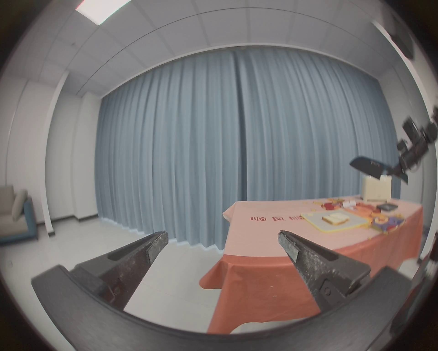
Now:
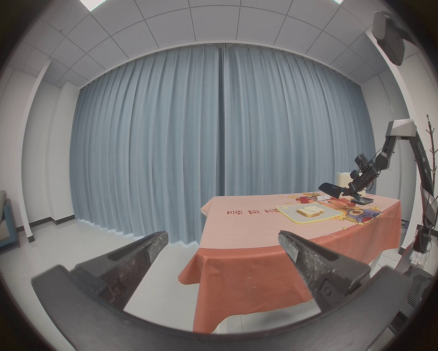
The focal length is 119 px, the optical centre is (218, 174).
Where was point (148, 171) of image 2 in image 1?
[170, 175]
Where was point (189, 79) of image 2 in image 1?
[208, 85]
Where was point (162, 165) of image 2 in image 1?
[184, 169]
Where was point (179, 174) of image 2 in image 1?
[201, 178]
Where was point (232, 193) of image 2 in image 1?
[254, 198]
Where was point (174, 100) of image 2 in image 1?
[194, 106]
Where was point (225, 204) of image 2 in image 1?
[248, 210]
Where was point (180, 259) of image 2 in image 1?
[199, 261]
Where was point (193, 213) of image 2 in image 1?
[215, 216]
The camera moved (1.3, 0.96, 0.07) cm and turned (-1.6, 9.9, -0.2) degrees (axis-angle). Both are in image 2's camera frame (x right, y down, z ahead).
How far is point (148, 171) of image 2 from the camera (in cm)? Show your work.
Match in image 1: (170, 175)
Lens distortion: too large to triangulate
Estimated depth ≈ 127.8 cm
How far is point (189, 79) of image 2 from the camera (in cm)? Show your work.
Match in image 1: (208, 85)
Lens distortion: too large to triangulate
Estimated depth ≈ 119.9 cm
